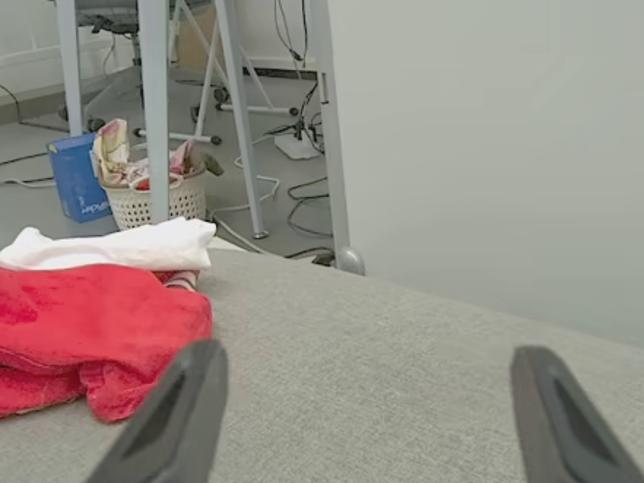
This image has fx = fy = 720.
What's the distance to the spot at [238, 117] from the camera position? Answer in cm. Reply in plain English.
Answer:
From where the picture was taken, the spot at [238, 117] is about 157 cm away.
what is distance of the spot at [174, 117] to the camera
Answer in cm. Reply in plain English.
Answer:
The scene depth at the spot at [174, 117] is 279 cm.
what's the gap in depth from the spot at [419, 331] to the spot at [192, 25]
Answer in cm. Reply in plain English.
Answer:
From the viewpoint, the spot at [192, 25] is farther than the spot at [419, 331] by approximately 223 cm.
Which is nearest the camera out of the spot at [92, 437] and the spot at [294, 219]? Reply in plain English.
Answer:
Between the spot at [92, 437] and the spot at [294, 219], the lens is nearest to the spot at [92, 437].
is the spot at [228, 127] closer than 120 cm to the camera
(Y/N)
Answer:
N
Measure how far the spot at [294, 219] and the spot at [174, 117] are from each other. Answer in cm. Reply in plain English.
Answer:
Going straight from the spot at [294, 219] to the spot at [174, 117] covers 123 cm.
